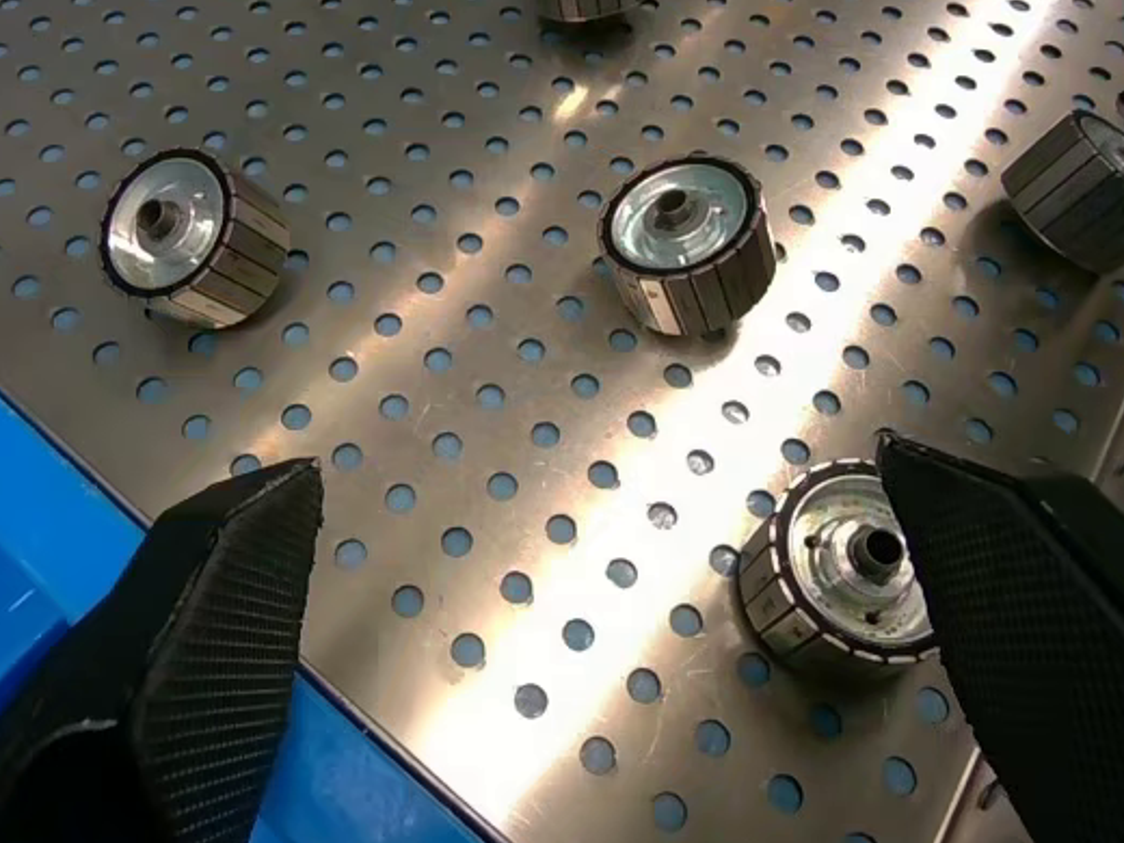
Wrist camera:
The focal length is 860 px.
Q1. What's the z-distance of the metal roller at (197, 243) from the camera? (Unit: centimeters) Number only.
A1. 21.8

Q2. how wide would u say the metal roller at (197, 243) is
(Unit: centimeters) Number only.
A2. 5.1

